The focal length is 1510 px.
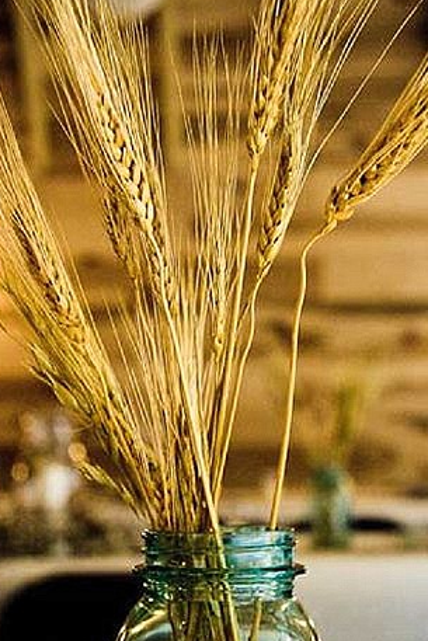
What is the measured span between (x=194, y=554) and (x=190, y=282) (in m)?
0.15

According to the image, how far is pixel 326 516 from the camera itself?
3.22 m

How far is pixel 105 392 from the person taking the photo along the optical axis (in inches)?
31.8

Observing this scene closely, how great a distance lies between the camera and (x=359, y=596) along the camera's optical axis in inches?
113

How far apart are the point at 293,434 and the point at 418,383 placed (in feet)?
2.00

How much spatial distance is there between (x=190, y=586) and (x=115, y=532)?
2.49 meters

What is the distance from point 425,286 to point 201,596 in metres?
5.74

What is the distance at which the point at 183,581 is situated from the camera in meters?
0.82

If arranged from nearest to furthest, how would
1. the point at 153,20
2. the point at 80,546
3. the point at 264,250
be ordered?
the point at 264,250 → the point at 80,546 → the point at 153,20

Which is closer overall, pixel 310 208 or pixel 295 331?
pixel 295 331

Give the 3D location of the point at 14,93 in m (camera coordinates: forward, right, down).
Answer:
(6.31, -0.83, -0.94)

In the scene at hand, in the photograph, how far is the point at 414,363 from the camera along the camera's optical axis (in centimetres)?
651

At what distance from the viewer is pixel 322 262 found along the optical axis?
6466mm

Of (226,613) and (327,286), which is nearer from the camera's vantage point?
(226,613)

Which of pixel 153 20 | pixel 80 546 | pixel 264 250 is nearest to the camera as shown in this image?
pixel 264 250

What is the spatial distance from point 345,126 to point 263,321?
0.89 m

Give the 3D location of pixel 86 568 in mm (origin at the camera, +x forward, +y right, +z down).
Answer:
(2936, -249, 485)

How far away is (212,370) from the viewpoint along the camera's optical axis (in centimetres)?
85

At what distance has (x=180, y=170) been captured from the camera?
6.43 m

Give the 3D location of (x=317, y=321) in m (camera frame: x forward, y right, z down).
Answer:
(6.49, 0.45, 0.01)

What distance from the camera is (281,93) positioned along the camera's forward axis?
0.80 m

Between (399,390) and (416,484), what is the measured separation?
16.2 inches
